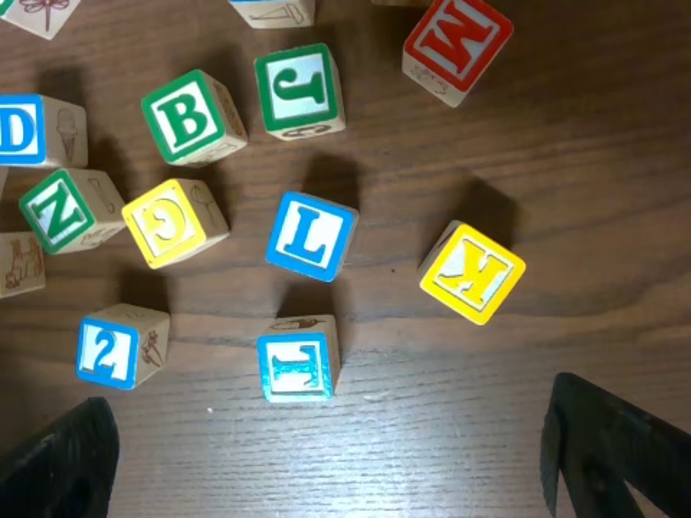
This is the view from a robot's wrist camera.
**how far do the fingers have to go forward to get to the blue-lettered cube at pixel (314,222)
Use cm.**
Close to 11 centimetres.

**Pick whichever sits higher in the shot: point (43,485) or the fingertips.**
In the shot, the fingertips appear higher than point (43,485).

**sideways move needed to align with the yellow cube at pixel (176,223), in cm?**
It's 6 centimetres to the left.

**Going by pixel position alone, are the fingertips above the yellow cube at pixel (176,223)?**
No.

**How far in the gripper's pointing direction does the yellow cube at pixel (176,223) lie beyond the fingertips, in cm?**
11 centimetres or so.

